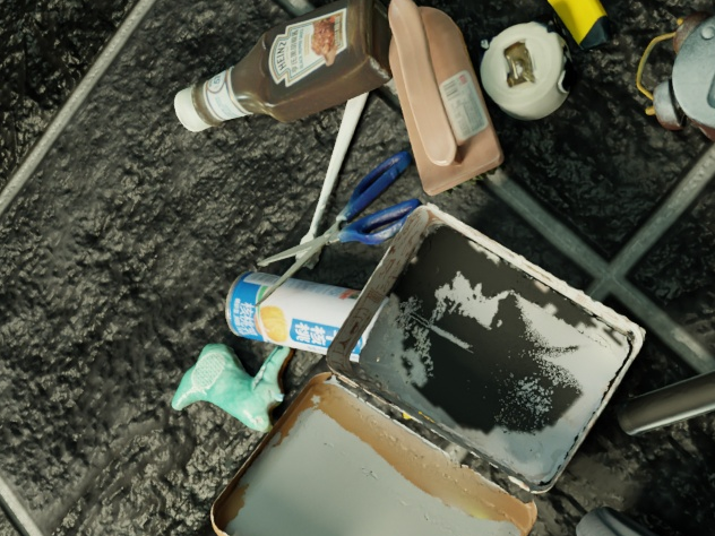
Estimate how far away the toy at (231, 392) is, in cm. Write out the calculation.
Edges: (183, 374), (283, 400)
Physical size ~ 8.2 cm
Size in the image = sqrt((283 - 183)**2 + (400 - 374)**2) = 103 px
Focal length ~ 1040 px
Distance = focal length * physical size / size in the image = 1040 * 8.2 / 103 = 82.8 cm
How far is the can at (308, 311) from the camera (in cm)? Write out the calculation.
Edges: (227, 299), (373, 328)
Physical size ~ 11.4 cm
Size in the image = sqrt((373 - 227)**2 + (328 - 299)**2) = 149 px
Distance = focal length * physical size / size in the image = 1040 * 11.4 / 149 = 79.6 cm
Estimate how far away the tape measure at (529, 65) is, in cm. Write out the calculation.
Edges: (523, 23), (523, 120)
Physical size ~ 7.1 cm
Size in the image = 120 - 23 = 97 px
Distance = focal length * physical size / size in the image = 1040 * 7.1 / 97 = 76.1 cm
